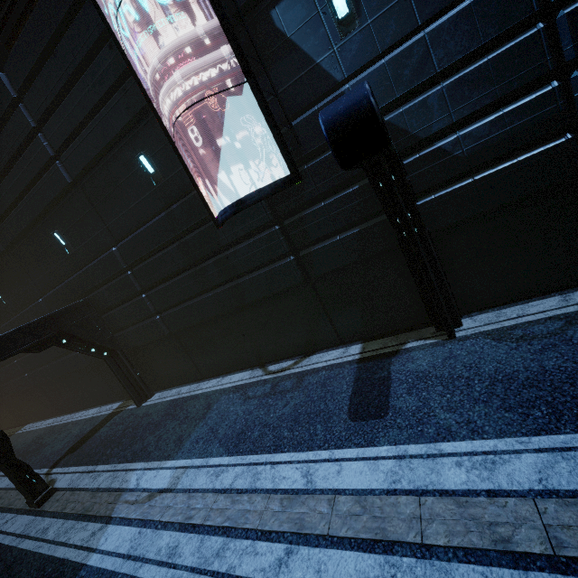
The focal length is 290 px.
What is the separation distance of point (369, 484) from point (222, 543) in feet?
8.45

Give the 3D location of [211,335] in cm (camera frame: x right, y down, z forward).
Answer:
(-277, 167, 1038)

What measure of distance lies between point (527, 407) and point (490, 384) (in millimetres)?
695

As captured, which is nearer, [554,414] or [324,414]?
[554,414]

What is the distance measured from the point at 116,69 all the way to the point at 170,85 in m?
1.64

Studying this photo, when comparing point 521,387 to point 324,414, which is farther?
point 324,414

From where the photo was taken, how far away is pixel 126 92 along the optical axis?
7.67 metres

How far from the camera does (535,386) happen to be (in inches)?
179

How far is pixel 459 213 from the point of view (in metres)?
6.18

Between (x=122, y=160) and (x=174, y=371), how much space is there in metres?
7.96

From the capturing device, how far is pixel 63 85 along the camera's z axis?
8234 millimetres

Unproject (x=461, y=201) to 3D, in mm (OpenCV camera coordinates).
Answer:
(3642, -1835, 6086)

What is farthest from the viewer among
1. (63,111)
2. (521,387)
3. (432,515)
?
(63,111)

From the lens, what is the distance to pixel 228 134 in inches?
291

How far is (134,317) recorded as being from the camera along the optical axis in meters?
11.1

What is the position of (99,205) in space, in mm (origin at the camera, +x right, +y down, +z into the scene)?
(-6409, -2830, 9789)

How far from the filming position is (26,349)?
31.4 ft

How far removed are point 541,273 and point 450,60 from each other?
4.70m

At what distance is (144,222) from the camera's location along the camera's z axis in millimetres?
9570

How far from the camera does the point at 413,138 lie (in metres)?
5.95

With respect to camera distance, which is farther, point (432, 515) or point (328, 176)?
point (328, 176)

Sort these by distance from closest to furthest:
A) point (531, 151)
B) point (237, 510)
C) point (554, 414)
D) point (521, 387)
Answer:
point (554, 414)
point (521, 387)
point (237, 510)
point (531, 151)

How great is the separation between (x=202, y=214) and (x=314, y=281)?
3.75 meters
